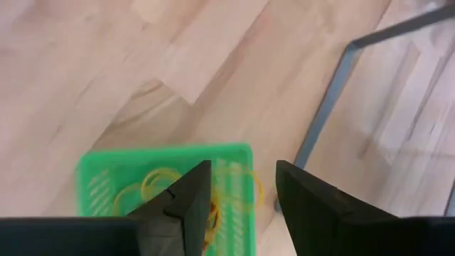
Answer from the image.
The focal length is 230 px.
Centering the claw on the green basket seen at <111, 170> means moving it 10 cm left and 4 cm down.
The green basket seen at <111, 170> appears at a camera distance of 18 cm.
